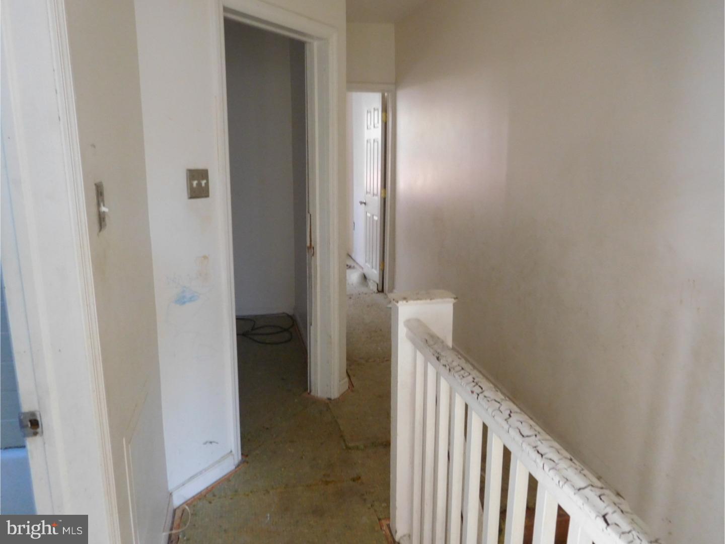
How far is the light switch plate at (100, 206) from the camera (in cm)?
127.6
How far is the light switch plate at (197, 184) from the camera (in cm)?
211.8
